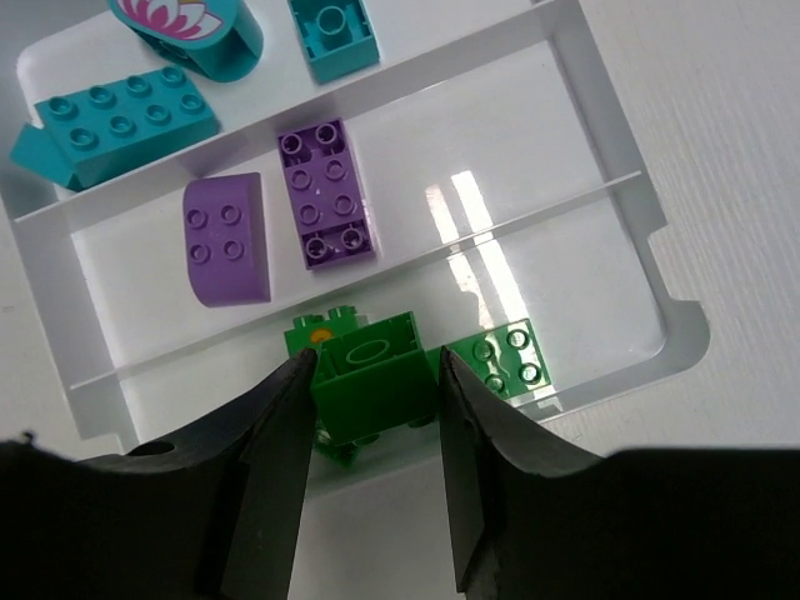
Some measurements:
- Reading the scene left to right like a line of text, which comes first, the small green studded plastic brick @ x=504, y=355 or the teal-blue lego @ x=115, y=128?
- the teal-blue lego
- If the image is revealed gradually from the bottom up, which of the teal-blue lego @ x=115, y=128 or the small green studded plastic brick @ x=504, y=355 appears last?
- the teal-blue lego
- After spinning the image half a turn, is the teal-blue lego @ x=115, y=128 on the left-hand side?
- no
